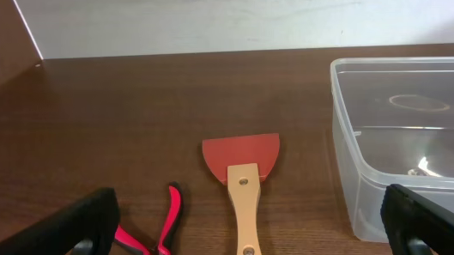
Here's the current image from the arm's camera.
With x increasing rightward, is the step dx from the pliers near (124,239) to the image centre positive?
Yes

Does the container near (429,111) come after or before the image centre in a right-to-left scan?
Before

